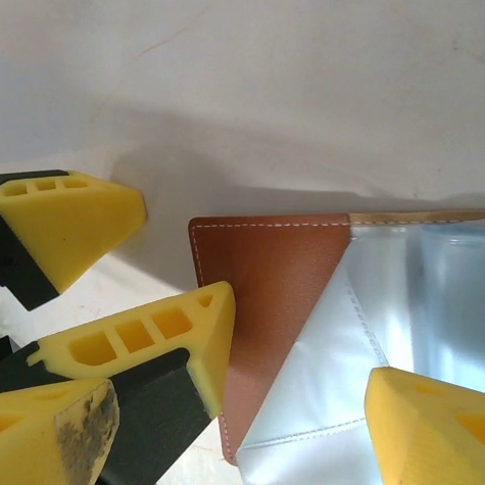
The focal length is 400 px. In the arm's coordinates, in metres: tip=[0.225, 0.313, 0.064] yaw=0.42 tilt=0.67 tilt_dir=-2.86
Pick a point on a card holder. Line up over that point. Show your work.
Card holder: pixel (267, 282)
Spot straight below the gripper: (317, 305)
Error right in the image ≈ -0.018 m
Error up in the image ≈ 0.002 m
Image right, in the arm's axes = (cos(yaw), sin(yaw)) = (cos(0.42), sin(0.42)) = (0.913, 0.408)
Image up, in the arm's axes = (-sin(yaw), cos(yaw)) = (-0.408, 0.913)
Move = error right · image right + error up · image up = -0.018 · (0.913, 0.408) + 0.002 · (-0.408, 0.913) = (-0.017, -0.006) m
New position = tip + move = (0.225, 0.313) + (-0.017, -0.006) = (0.208, 0.307) m
Distance to move = √((-0.017)² + (-0.006)²) = 0.018 m
Lined up before moving (within 0.02 m)? 0.018 < 0.02, so yes
